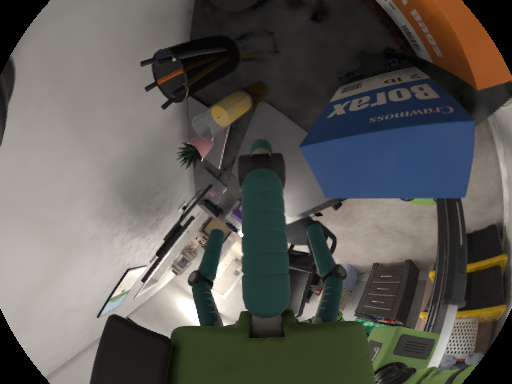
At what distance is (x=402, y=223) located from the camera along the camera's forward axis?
3.736 ft

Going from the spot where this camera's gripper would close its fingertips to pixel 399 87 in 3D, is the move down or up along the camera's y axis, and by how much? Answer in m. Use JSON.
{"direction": "up", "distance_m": 0.114}

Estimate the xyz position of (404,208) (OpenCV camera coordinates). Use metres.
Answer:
(1.243, 0.138, 1.031)

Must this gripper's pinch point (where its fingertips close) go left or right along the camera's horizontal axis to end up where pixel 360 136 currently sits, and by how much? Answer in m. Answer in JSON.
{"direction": "right", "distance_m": 0.058}

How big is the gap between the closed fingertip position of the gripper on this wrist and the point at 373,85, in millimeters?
188

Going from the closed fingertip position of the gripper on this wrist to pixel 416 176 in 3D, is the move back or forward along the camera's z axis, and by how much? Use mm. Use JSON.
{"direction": "back", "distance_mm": 55}

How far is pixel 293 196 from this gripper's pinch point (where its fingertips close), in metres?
0.389

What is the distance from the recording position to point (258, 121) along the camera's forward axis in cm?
36.0

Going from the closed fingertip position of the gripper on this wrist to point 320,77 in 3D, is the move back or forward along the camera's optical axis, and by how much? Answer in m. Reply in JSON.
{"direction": "forward", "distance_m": 0.081}

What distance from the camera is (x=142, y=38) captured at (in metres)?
0.175

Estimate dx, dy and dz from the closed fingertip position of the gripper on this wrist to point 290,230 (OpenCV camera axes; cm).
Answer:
(22.8, 24.6, 98.8)

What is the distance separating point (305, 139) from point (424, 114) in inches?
3.69

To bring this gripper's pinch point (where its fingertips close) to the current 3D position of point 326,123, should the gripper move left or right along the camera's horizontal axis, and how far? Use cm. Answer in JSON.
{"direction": "right", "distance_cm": 5.4}

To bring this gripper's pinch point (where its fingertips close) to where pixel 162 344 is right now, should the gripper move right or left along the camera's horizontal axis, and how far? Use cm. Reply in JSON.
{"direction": "left", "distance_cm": 3.4}

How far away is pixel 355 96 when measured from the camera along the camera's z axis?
13.8cm

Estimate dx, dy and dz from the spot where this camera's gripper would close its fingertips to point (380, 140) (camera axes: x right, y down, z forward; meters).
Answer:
(0.069, -0.048, -0.051)

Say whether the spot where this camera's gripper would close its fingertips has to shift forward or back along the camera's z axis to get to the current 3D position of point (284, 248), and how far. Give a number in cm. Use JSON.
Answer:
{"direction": "back", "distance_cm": 8.7}

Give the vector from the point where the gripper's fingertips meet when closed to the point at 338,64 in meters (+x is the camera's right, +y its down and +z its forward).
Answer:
(0.115, -0.204, 0.047)

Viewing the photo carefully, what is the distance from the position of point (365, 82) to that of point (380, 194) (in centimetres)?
16.0
